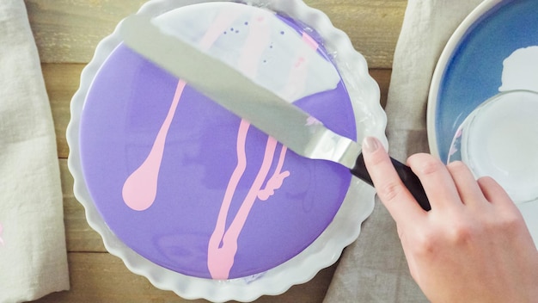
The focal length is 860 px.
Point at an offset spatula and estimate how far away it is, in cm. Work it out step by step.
Location: (253, 102)
Opposite edges: (121, 25), (428, 203)
Apparent size = sqrt((428 - 121)^2 + (203 - 25)^2) = 355 px
True size: about 28.5 cm
Distance = focal length * true size / apparent size = 860 * 28.5 / 355 = 69.0 cm
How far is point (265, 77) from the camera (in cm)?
69.8
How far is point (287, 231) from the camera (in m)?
0.706
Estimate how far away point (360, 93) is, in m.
0.734
